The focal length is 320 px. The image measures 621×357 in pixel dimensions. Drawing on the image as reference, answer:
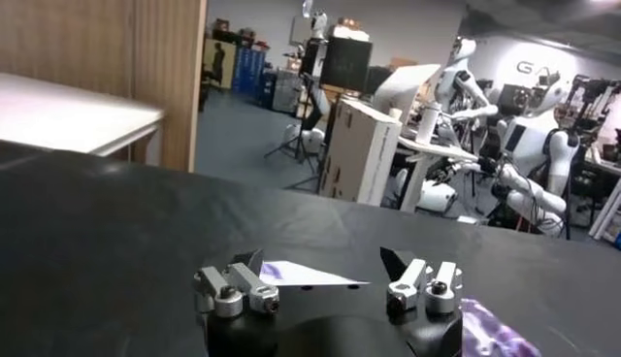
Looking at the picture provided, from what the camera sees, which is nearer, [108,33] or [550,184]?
[108,33]

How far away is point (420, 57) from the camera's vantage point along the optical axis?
22.110ft

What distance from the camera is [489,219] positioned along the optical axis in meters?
2.156

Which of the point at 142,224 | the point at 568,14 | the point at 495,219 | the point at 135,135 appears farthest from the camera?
the point at 568,14

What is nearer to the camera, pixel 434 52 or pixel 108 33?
pixel 108 33

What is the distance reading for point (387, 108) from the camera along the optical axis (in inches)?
104.98

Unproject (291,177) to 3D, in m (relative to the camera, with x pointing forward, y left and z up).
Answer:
(3.054, 0.190, 0.024)

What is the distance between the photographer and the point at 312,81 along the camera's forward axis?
10.551ft

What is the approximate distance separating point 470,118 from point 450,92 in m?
0.319

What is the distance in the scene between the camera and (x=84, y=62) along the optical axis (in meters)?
1.227

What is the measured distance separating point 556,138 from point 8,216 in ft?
6.974

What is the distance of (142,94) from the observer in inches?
49.52

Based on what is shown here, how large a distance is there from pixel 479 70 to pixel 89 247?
7.591 meters

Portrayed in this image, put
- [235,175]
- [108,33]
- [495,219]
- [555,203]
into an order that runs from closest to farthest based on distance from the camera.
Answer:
[108,33], [555,203], [495,219], [235,175]

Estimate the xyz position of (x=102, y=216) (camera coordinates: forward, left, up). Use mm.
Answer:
(410, 271, -48)

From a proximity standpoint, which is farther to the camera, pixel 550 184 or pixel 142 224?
pixel 550 184

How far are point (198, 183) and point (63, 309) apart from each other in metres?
0.310

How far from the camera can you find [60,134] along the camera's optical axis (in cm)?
65.7

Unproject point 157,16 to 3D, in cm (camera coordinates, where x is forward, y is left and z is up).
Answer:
(110.2, 53.7, 56.7)

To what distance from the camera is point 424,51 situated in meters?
6.694

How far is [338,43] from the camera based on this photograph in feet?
7.020

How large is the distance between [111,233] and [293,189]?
2.330 m

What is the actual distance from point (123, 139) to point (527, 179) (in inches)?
69.86
